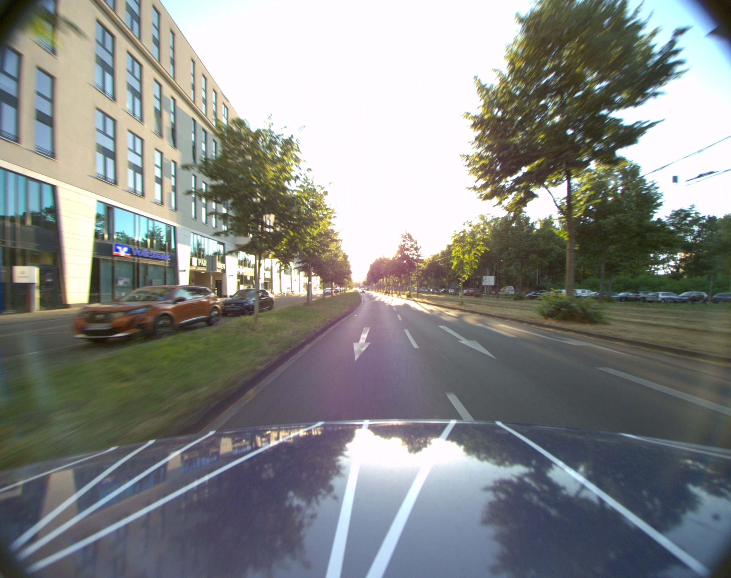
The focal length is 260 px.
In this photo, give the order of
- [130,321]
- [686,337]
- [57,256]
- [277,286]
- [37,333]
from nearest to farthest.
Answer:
[130,321] < [686,337] < [37,333] < [57,256] < [277,286]

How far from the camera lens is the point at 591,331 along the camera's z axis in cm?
835

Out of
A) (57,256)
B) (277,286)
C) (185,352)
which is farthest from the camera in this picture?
(277,286)

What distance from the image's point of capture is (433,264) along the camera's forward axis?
59.1 m

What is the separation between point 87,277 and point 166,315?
14.9m

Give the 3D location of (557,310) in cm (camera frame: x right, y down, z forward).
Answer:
(718, 70, 965)

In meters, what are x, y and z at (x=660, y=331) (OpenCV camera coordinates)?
(10.51, 1.42, 9.18)

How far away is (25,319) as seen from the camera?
11.1m

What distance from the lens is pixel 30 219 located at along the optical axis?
13.4 m

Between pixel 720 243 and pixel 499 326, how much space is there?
25748 mm

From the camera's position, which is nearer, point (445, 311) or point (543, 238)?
point (445, 311)

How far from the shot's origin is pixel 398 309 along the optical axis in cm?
2036

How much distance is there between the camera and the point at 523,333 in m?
9.04

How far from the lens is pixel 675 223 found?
17.6 metres

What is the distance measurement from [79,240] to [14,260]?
3.13 m

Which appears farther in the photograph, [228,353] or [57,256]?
[57,256]

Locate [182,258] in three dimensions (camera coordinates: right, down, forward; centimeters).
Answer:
(-1759, -315, 2442)

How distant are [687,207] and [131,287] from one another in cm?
3911

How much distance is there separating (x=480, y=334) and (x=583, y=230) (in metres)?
19.2

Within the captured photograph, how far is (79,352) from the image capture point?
639 cm

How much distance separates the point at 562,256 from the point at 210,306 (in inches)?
1732

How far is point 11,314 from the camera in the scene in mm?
12552

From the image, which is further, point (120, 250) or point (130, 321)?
point (120, 250)
